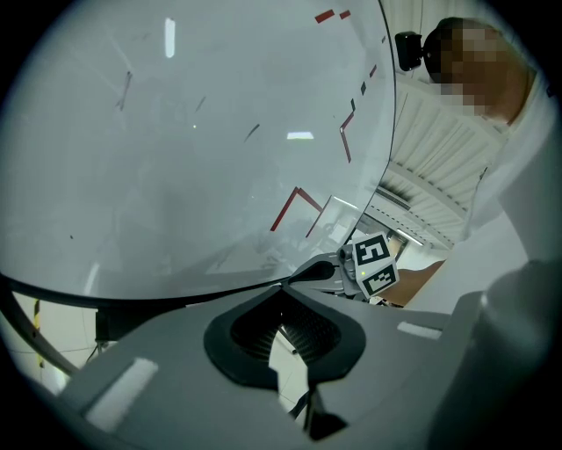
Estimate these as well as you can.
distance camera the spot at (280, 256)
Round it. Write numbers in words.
Twenty-eight centimetres.
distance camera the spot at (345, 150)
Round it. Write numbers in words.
Twenty-five centimetres.
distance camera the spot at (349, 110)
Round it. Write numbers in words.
Nineteen centimetres.
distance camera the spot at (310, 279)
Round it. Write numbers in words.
Twenty-five centimetres.
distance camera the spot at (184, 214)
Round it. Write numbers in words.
Eleven centimetres.
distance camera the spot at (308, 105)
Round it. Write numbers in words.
Thirteen centimetres.
